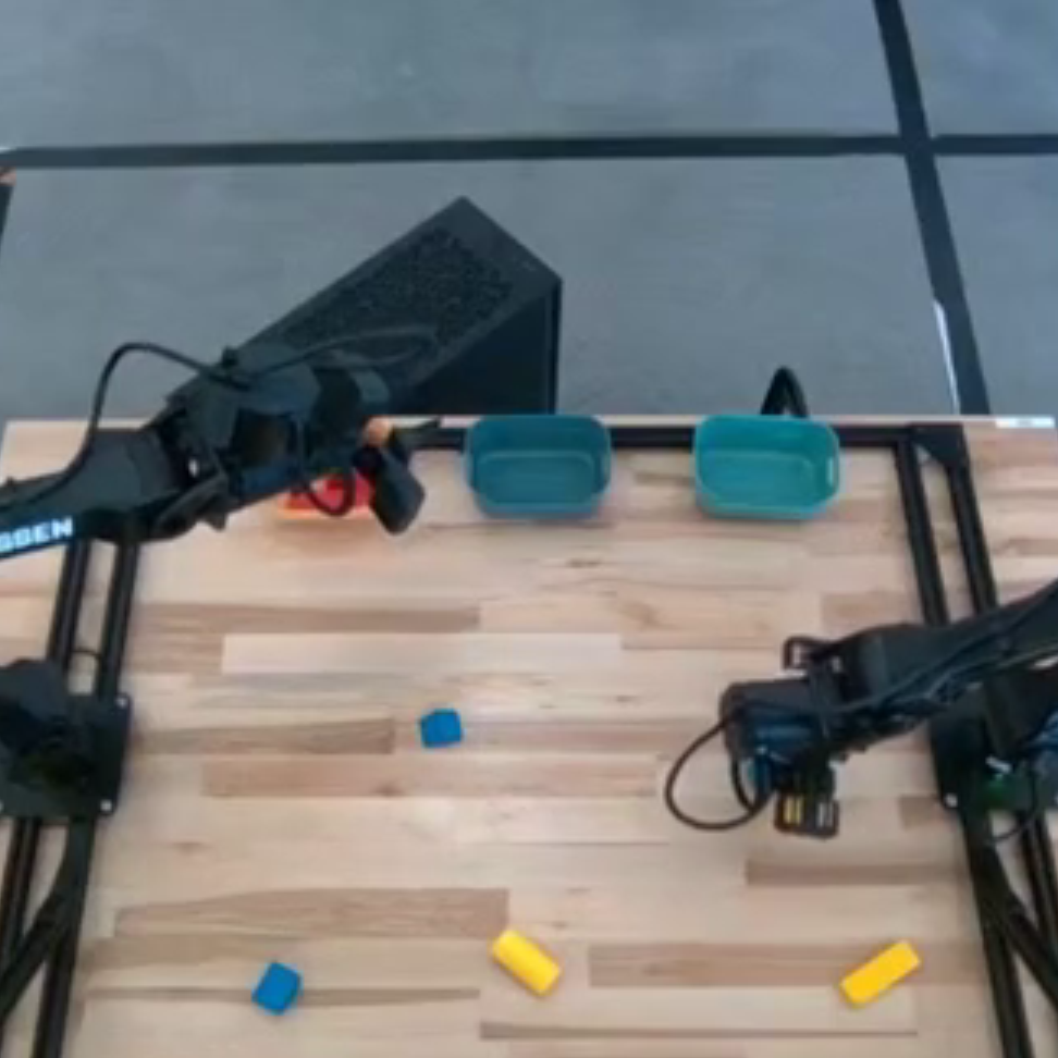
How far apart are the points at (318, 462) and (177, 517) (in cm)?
12.1
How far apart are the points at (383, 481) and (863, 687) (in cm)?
39.9
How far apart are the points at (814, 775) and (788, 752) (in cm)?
4.1
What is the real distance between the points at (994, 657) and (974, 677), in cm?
3.3
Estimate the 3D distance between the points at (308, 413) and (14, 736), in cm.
38.5
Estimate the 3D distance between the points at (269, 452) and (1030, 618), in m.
0.549
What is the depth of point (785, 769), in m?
0.956
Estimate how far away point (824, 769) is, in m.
0.939
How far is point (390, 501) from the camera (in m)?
0.824
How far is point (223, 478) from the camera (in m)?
0.734
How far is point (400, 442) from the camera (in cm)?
84.0
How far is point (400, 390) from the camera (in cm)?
90.0
